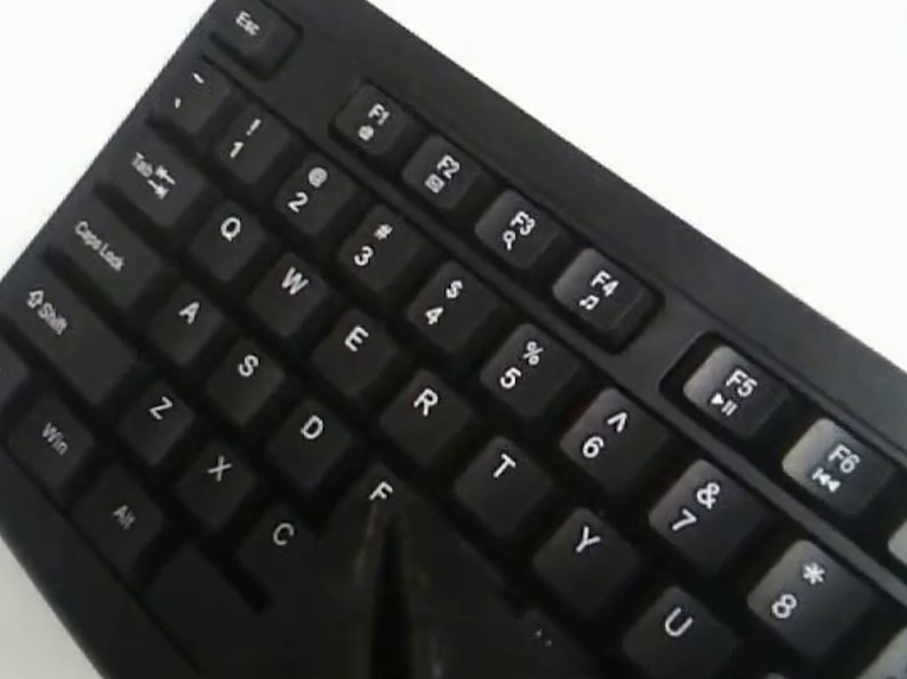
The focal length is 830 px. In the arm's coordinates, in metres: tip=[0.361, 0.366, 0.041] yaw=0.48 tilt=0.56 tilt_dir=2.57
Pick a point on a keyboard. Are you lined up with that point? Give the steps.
Keyboard: at (331, 286)
Where the gripper would land: (437, 577)
Offset right in the picture: about -0.023 m
Offset up in the picture: about 0.057 m
Picture right, in the arm's axes = (cos(yaw), sin(yaw)) = (cos(0.48), sin(0.48)) = (0.887, 0.462)
Picture up, in the arm's axes = (-sin(yaw), cos(yaw)) = (-0.462, 0.887)
Move = offset right * picture right + offset up * picture up = -0.023 * (0.887, 0.462) + 0.057 * (-0.462, 0.887) = (-0.047, 0.040) m
New position = tip + move = (0.361, 0.366) + (-0.047, 0.040) = (0.314, 0.406) m
Length of the move = sqrt((-0.047)^2 + 0.040^2) = 0.062 m
Lined up (within 0.02 m)? 0.062 >= 0.02, so no
